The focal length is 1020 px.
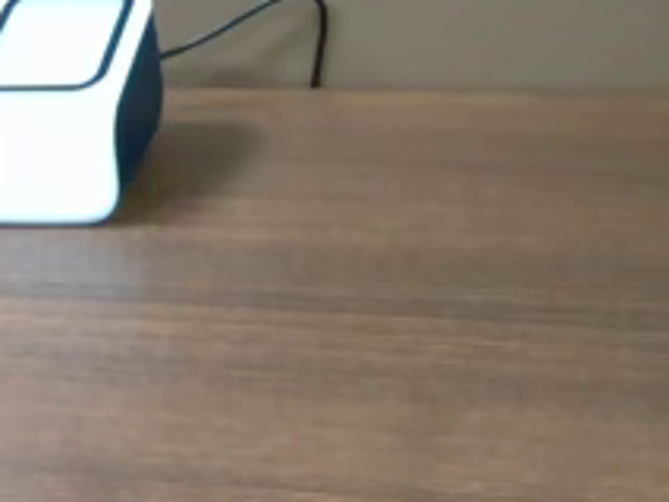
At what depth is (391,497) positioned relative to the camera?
34.8cm

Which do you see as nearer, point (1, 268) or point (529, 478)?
point (529, 478)

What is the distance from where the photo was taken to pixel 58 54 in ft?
1.71

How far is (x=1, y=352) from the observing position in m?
0.43

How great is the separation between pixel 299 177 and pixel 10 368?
182 millimetres

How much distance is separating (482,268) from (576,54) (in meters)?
0.21

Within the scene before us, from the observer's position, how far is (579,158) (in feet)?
1.75

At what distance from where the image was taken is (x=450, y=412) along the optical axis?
379mm

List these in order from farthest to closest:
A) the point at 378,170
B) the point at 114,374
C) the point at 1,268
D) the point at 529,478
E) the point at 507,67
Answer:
1. the point at 507,67
2. the point at 378,170
3. the point at 1,268
4. the point at 114,374
5. the point at 529,478

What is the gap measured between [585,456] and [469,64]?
32.0 centimetres

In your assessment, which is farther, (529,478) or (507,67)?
(507,67)

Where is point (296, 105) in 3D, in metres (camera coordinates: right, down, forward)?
(-0.021, -0.090, 0.620)

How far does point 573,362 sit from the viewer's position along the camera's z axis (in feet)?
1.30

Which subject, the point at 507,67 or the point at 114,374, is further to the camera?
the point at 507,67

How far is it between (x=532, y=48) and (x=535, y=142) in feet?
0.27

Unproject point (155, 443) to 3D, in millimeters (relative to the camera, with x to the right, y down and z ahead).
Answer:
(-62, 68, 379)

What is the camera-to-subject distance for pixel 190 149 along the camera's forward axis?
0.58 metres

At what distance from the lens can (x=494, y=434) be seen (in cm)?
36.7

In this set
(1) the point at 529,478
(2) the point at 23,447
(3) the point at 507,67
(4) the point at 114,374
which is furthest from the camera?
(3) the point at 507,67

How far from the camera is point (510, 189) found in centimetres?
51.0

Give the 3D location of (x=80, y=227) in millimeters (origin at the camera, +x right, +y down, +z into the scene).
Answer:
(-123, -13, 515)

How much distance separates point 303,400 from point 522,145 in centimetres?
22.4

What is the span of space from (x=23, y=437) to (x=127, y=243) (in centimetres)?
13.2
